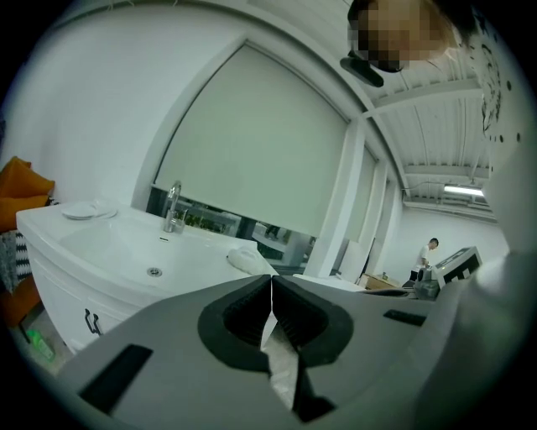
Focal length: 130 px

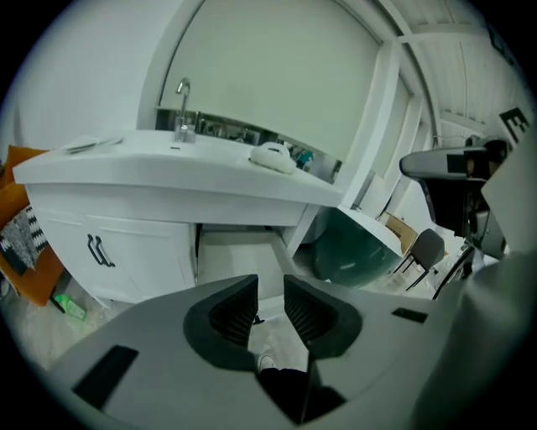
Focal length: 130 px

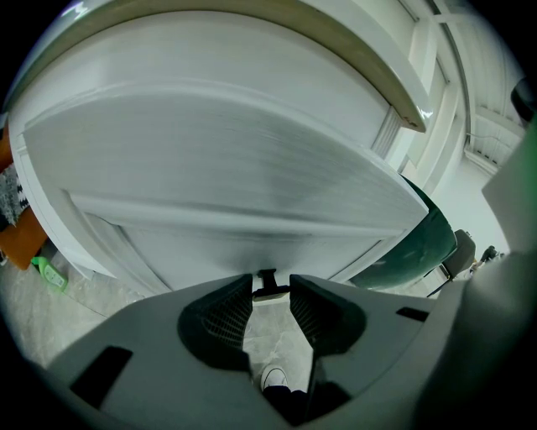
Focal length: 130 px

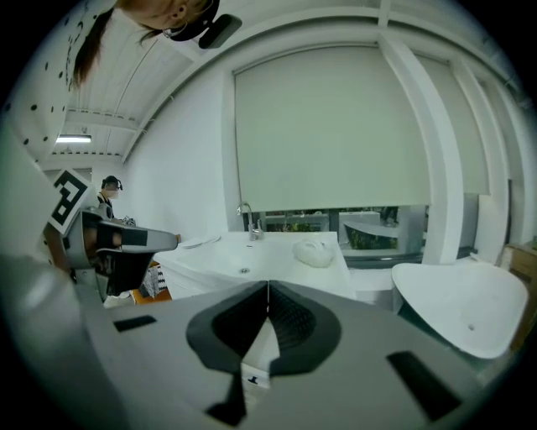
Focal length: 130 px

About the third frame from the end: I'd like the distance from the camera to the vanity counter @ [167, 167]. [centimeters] 14.7 cm.
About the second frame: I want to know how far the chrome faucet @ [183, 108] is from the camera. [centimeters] 36.2 cm.
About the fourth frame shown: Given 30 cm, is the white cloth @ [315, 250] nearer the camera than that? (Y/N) N.
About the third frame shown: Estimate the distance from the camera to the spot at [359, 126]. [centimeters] 12.7 cm.
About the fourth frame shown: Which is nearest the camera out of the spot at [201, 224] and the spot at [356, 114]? The spot at [356, 114].
